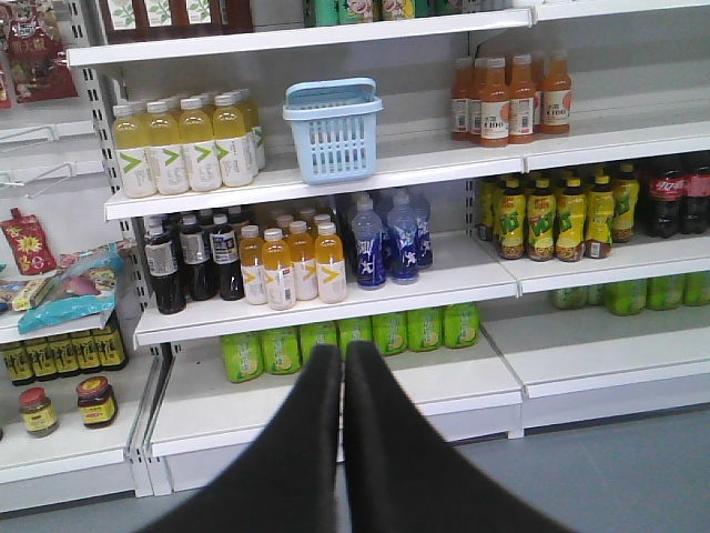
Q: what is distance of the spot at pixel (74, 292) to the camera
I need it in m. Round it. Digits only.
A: 1.22
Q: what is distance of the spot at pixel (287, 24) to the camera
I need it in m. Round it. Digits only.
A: 1.37
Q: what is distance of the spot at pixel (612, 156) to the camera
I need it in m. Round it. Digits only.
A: 1.20
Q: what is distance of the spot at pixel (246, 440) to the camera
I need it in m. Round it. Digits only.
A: 1.28
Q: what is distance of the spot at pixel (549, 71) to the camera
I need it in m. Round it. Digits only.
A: 1.35
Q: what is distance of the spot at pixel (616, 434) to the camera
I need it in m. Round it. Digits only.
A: 1.36
